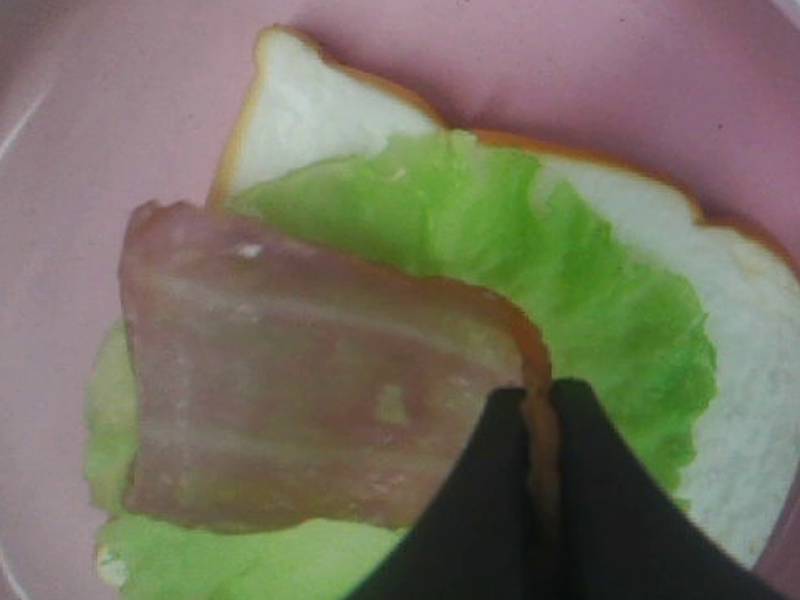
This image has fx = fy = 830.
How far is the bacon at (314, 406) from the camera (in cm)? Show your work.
Physical size ≈ 4.6 cm
Edge pixels: (287, 526), (349, 254)
Size in pixels = √((349 − 287)² + (526 − 254)²) = 279 px
Depth = focal length × physical size ÷ size in pixels = 830 × 4.6 ÷ 279 = 13.7 cm
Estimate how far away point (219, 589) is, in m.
0.157
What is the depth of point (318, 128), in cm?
15.2
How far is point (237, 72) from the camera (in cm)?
16.3
